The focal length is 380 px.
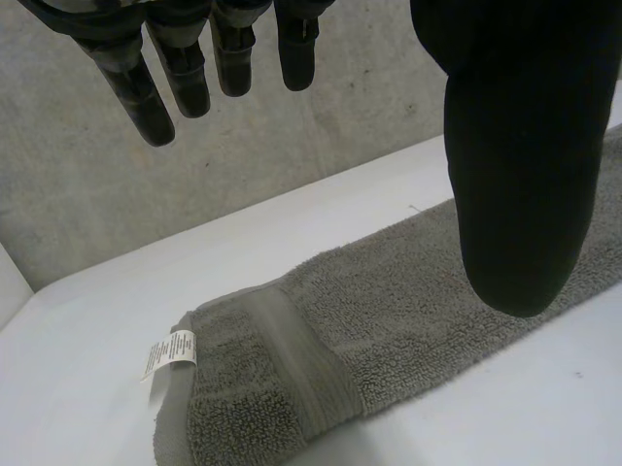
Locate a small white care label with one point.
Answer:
(166,355)

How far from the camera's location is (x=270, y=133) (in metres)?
0.707

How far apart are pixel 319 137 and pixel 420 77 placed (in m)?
0.243

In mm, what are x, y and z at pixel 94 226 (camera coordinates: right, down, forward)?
(-379, -17, 662)

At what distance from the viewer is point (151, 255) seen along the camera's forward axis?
2.083 ft

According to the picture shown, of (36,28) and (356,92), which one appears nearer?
(36,28)

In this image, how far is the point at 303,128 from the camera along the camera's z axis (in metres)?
0.722

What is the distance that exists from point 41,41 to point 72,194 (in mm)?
234

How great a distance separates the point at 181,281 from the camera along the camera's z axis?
0.506 meters

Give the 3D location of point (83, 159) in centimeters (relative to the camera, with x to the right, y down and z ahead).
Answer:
(-37.9, -12.7, 62.8)

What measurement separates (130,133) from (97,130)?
0.050 meters

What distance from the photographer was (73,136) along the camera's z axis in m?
0.614

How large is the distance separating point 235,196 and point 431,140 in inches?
16.61

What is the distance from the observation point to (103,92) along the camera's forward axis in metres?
0.609

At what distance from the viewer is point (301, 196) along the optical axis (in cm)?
70.9

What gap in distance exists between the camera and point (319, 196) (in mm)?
687
